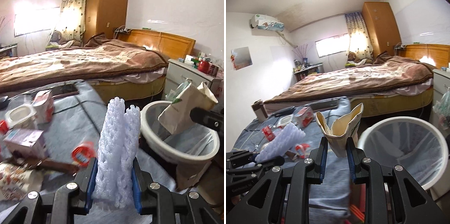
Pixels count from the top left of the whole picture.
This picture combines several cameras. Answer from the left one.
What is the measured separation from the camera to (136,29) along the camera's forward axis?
170.5 cm

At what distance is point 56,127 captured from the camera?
0.898 ft

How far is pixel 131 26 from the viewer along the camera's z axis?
1.927m

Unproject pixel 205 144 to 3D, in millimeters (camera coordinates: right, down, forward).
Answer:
(288, 91, 325)

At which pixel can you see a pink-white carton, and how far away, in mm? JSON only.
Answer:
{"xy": [43, 106], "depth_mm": 264}

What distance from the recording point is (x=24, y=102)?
0.355 m

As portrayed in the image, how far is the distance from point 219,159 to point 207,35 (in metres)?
1.179

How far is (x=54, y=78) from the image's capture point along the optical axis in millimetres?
698

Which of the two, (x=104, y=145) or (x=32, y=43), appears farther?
(x=32, y=43)

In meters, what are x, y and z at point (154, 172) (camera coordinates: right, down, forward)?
(0.075, 0.103, 0.201)

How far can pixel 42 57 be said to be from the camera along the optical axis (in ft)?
4.286

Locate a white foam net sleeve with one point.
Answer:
(119, 148)

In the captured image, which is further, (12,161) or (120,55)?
(120,55)

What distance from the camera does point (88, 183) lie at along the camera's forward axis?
0.252ft

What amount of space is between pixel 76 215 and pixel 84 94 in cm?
33.8

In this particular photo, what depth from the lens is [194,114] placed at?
138 millimetres

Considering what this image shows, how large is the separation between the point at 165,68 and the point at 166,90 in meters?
0.192

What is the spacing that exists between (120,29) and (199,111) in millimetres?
2228

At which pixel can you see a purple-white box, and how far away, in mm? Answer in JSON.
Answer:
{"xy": [25, 140], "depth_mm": 171}

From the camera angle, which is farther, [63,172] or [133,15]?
[133,15]

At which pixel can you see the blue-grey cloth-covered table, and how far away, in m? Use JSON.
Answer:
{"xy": [76, 129], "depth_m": 0.274}

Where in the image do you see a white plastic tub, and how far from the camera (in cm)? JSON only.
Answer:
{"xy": [21, 115], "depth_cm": 22.1}

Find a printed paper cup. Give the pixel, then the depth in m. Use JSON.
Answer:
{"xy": [11, 181], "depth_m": 0.127}
